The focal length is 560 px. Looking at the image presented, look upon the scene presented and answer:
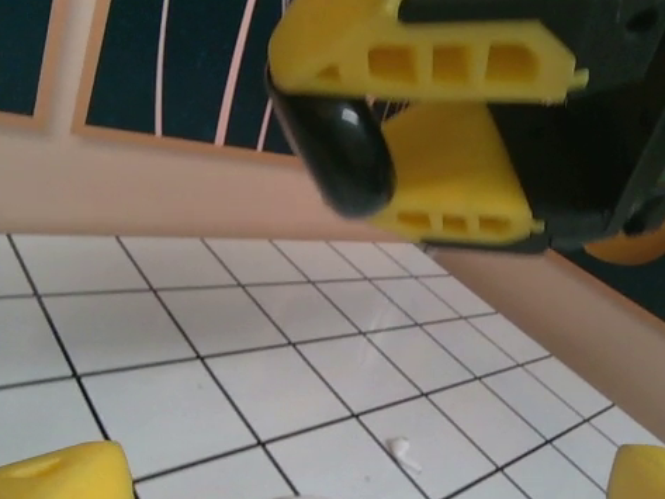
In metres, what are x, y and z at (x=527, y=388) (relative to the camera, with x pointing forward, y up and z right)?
(0.639, -0.164, 0.231)

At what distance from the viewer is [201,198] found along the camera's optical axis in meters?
0.653

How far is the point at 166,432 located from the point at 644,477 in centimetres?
36.3

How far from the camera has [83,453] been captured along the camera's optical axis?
0.085m

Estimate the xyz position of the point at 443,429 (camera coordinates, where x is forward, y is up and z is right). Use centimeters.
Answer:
(50.8, -16.8, 10.4)

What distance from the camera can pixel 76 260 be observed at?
1.733 ft

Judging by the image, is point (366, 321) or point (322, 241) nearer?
point (366, 321)

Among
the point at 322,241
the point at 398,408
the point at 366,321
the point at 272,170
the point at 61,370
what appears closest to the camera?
the point at 61,370

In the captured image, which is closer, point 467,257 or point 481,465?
point 481,465

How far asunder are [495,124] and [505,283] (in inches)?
28.87

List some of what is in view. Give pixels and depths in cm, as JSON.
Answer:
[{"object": "white earbud", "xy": [401, 450], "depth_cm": 45.2}]

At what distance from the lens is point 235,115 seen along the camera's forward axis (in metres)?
0.622

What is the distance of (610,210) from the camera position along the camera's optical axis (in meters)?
0.151

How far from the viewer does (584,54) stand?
10.2cm

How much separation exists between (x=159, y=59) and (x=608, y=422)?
63.5cm

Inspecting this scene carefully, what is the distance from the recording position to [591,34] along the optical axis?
98mm

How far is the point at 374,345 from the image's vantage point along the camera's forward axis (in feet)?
1.961

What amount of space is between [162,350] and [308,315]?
0.180 m
